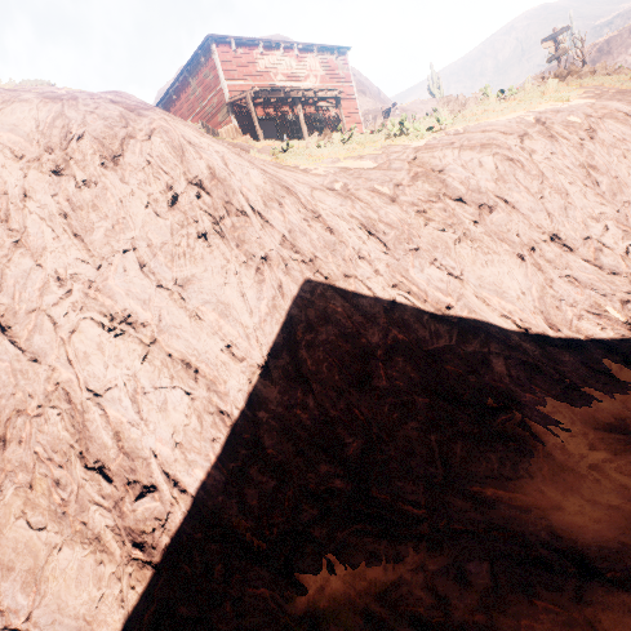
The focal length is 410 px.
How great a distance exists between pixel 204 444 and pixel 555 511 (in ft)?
12.0

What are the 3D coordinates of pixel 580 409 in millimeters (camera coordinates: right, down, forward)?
(3319, 1216, 5415)

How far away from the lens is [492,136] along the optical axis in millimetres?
8578

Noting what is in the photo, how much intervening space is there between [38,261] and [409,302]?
5.26m

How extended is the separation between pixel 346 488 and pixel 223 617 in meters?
1.69

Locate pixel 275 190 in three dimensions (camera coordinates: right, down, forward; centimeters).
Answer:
(-67, -198, 680)

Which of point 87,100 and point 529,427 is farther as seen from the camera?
point 87,100

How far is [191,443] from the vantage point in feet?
14.8

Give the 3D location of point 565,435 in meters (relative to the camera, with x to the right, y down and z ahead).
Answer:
(2.91, 1.43, 4.97)

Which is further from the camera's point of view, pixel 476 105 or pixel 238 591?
pixel 476 105

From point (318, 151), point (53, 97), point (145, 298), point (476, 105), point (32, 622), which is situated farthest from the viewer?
point (476, 105)

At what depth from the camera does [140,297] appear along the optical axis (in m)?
5.32

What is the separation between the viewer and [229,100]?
862 inches

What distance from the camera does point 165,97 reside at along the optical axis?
26.0m

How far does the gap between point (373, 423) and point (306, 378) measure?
3.25 ft

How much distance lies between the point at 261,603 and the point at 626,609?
2.82 meters

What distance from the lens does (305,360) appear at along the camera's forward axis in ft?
17.5

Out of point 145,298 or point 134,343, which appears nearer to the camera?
point 134,343

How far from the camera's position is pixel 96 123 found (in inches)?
258

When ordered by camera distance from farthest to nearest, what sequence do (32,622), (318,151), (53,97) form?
(318,151), (53,97), (32,622)

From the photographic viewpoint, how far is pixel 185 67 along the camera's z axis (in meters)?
23.3

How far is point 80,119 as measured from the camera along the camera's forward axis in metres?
6.56

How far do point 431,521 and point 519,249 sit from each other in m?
4.97
